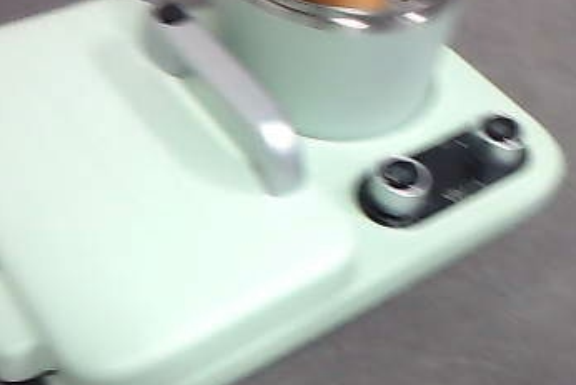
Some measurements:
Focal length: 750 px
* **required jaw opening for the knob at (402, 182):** 1.4in
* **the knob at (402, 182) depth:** 17.4in
